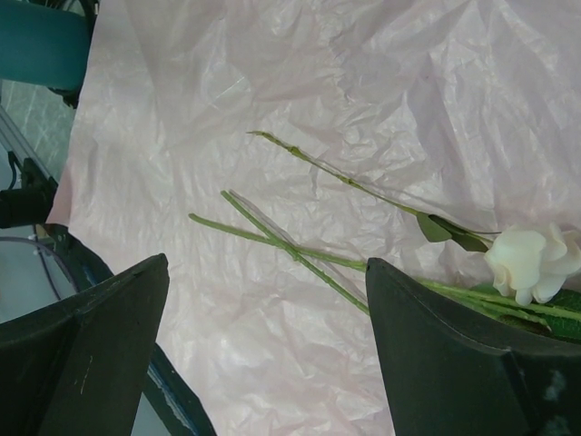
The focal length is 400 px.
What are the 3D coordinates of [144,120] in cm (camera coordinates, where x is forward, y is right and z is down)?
(44.7, -16.8, -11.2)

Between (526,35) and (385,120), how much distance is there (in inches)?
3.61

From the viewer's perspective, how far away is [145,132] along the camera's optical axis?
0.449m

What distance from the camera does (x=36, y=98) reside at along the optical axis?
0.645 meters

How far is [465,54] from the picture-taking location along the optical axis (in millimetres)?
242

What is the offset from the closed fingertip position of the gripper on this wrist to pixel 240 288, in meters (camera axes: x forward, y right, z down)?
(0.248, -0.041, 0.053)

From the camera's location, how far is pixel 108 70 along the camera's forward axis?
1.461 ft

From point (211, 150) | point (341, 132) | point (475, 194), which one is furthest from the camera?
point (211, 150)

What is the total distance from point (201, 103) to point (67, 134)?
0.321 meters

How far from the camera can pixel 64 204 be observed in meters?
0.536

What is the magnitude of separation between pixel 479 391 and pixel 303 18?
28.2 cm

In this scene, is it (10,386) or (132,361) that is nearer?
(10,386)

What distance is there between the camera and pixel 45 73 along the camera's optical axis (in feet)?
1.545

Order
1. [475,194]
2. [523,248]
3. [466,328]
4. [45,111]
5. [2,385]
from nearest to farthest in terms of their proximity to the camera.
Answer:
[2,385]
[466,328]
[523,248]
[475,194]
[45,111]

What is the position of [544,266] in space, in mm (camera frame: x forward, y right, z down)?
(201, 128, 25)

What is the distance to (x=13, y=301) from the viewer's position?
86.6 centimetres

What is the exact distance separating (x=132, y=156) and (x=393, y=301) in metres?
0.427

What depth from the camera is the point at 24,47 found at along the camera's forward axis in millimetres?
438

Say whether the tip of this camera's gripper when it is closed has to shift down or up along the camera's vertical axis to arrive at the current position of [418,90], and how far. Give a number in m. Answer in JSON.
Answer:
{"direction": "up", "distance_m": 0.102}

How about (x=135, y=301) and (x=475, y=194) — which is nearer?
(x=135, y=301)

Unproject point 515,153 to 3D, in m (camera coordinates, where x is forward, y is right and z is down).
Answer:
(0.235, 0.133, -0.038)

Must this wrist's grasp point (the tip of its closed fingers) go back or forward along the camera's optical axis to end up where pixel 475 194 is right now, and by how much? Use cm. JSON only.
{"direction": "forward", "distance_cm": 10.1}

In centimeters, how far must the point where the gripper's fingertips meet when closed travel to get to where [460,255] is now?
16.4

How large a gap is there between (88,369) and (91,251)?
0.504m

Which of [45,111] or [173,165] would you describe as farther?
[45,111]

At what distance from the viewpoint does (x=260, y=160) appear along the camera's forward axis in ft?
1.160

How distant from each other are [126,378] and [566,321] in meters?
0.216
